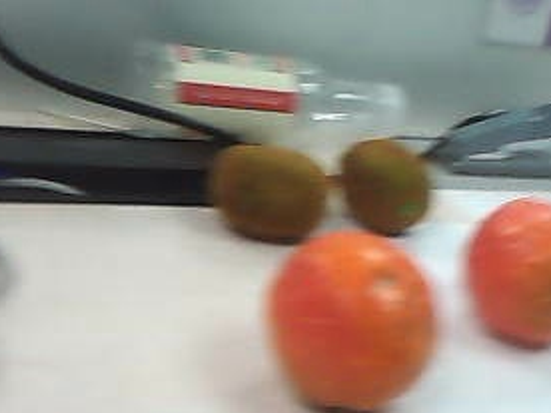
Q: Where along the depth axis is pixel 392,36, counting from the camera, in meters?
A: Approx. 0.711 meters
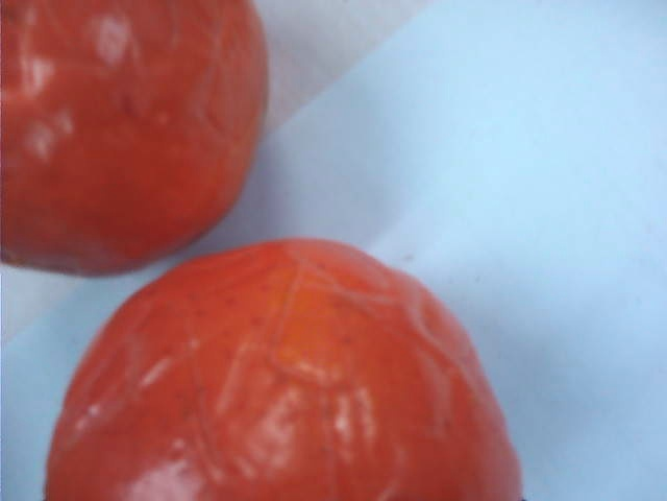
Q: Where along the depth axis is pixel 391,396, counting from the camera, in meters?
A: Approx. 0.067 meters
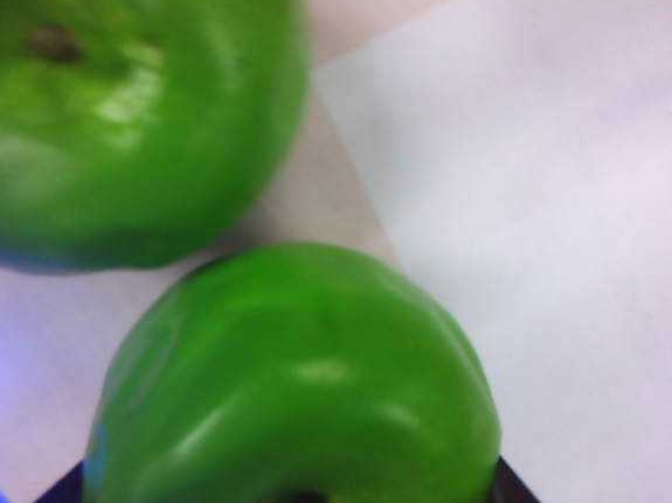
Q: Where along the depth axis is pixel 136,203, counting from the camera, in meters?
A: Approx. 0.080 meters
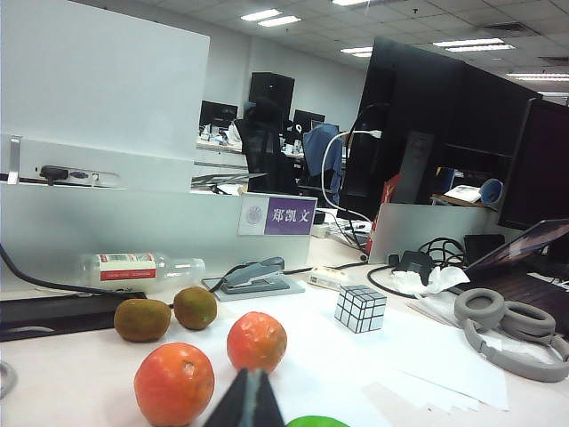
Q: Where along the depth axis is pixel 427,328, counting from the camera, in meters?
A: Approx. 0.719 meters
